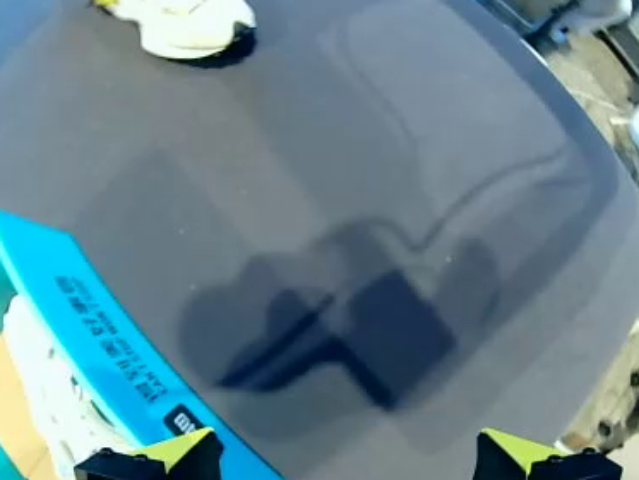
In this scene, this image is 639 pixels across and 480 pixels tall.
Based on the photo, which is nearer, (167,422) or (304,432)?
(167,422)

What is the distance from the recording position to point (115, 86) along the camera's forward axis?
14.81 inches

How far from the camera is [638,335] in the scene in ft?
3.97

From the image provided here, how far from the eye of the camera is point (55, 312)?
0.21m

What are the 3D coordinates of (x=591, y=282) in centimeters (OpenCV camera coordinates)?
(36.0, 4.2, 38.1)

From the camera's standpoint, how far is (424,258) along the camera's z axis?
366 mm

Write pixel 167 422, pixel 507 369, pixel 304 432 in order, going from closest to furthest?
pixel 167 422, pixel 304 432, pixel 507 369

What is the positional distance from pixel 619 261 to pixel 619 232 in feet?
0.15

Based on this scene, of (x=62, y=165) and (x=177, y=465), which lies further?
(x=62, y=165)

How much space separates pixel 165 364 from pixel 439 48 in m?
0.50

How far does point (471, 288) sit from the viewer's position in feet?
1.20

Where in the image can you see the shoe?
(191, 7)

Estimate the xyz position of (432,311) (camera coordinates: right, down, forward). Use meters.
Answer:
(0.117, 0.072, 0.357)

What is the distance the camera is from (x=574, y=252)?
38.5cm

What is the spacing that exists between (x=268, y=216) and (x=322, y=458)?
25.3 cm

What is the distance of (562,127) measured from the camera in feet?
1.37

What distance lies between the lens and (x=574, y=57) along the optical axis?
143.0cm

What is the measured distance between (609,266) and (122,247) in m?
0.61
